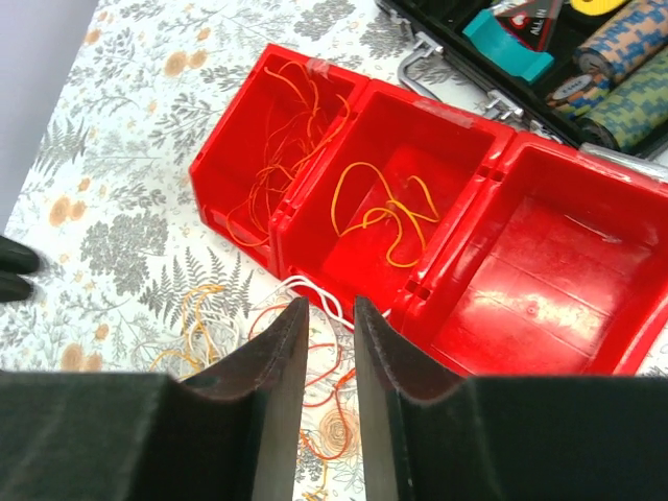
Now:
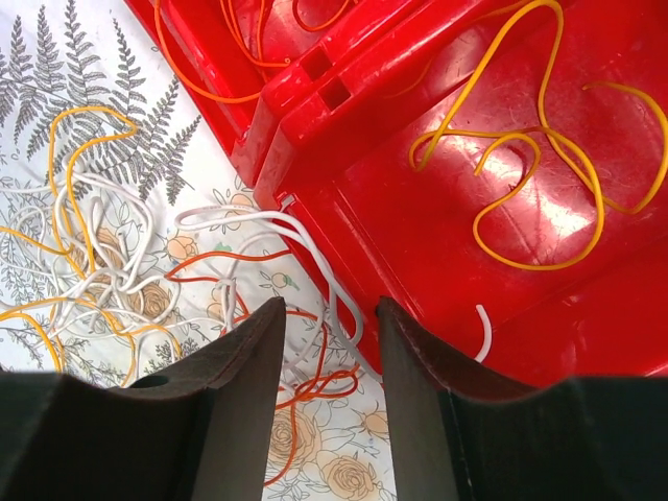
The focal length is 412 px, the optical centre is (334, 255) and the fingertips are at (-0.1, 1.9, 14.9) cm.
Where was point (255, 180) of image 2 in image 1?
[278, 271]
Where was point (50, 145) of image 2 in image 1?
[183, 313]
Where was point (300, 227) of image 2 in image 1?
[303, 278]
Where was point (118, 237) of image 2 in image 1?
[221, 349]
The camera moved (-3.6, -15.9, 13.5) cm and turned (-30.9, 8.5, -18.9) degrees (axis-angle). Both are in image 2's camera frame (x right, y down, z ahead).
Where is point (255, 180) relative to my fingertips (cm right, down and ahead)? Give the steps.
In image 1: (278, 271)
Lens distortion: small
With the camera's turn undone = (278, 271) rotated by (30.9, -8.5, 18.9) degrees = (239, -6)
Parallax in y = -6 − 180 = -186 px
Pixels from centre = -6 − 255 = -261 px
Depth = (focal length × move down − pixels from centre × move ahead) ÷ parallax = (412 × (-15.9) − (-261) × 13.5) ÷ (-186) = (-6550.8 − (-3523.5)) ÷ (-186) = -3027.3 ÷ (-186) = 16.3 cm
Right of the camera = (x − centre x) × depth ÷ focal length = (255 − 334) × 16.3 ÷ 412 = -3.1 cm
Down from the camera = (y − centre y) × depth ÷ focal length = (180 − 255) × 16.3 ÷ 412 = -3.0 cm
Offset = (right, down, depth) − fingertips = (-3.1, -3.0, 16.3) − (-0.1, 1.9, 14.9) = (-3.0, -4.9, 1.4) cm
If I closed now, would that point be between the fingertips? no
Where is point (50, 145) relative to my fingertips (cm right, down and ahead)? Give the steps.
In image 1: (183, 313)
Lens distortion: small
With the camera's turn undone = (183, 313) rotated by (30.9, -8.5, 18.9) degrees = (115, 3)
Parallax in y = 3 − 145 = -142 px
Pixels from centre = 3 − 255 = -252 px
Depth = (focal length × move down − pixels from centre × move ahead) ÷ parallax = (412 × (-15.9) − (-252) × 13.5) ÷ (-142) = (-6550.8 − (-3402)) ÷ (-142) = -3148.8 ÷ (-142) = 22.2 cm
Right of the camera ≈ -15.5 cm
Down from the camera ≈ -6.0 cm
Offset = (right, down, depth) − fingertips = (-15.5, -6.0, 22.2) − (-0.1, 1.9, 14.9) = (-15.4, -7.9, 7.3) cm
If I closed now, would that point be between the fingertips? no
